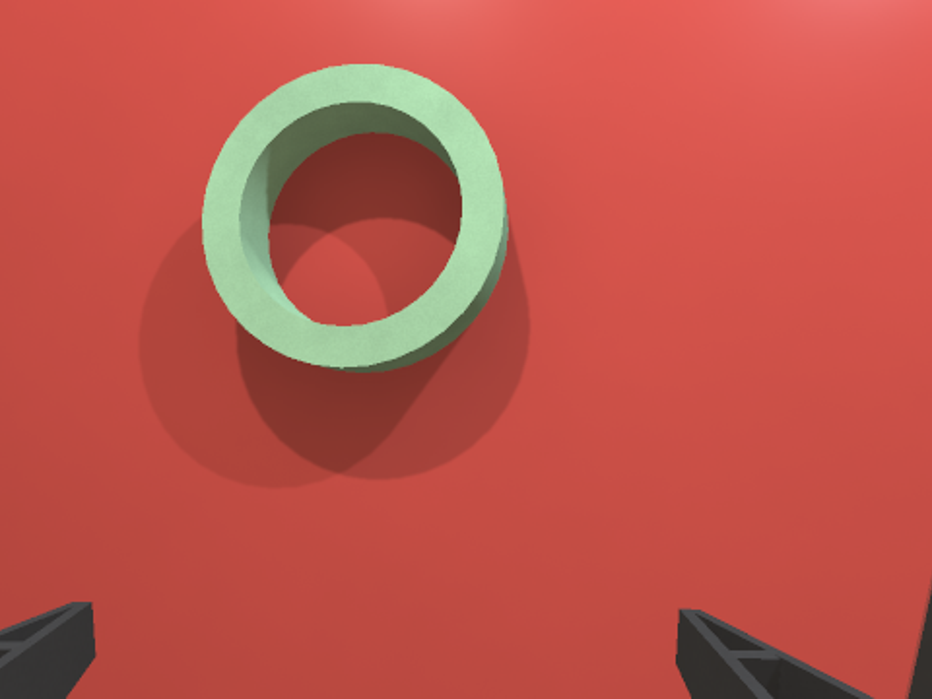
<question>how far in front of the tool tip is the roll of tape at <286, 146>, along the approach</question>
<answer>5.4 in</answer>
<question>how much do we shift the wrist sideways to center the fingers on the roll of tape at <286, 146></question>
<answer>1.8 in left</answer>
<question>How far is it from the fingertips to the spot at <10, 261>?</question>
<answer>9.3 in</answer>
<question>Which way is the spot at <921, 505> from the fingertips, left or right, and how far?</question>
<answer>6.2 in right</answer>
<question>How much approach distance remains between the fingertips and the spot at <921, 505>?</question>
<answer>3.7 in</answer>
